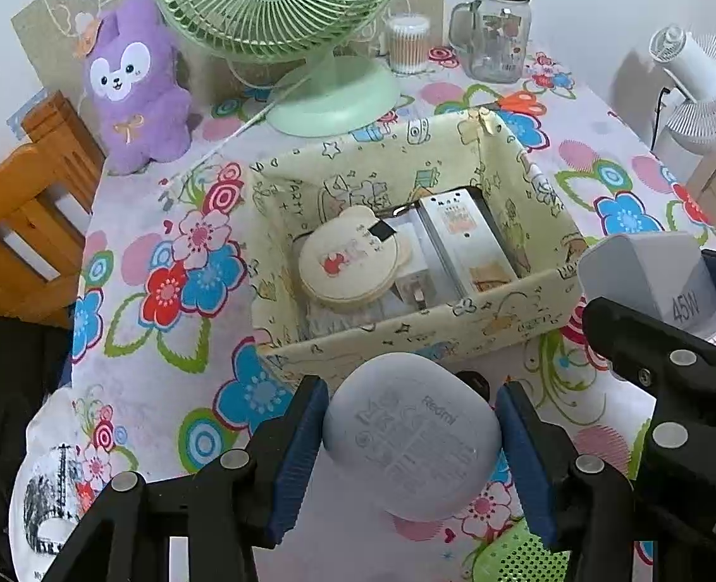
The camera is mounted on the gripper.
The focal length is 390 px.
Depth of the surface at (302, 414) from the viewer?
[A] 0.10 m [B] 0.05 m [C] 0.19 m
[A]
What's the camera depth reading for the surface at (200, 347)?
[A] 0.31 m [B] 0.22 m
[A]
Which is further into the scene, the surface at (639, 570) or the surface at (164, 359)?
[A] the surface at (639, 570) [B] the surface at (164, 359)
[B]
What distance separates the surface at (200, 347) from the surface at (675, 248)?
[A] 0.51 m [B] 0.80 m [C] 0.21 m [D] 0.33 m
[D]
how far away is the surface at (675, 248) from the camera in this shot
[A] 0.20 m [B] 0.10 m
[B]
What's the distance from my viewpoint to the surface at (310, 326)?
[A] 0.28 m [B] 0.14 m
[A]
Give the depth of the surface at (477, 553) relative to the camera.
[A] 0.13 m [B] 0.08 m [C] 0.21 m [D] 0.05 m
[C]
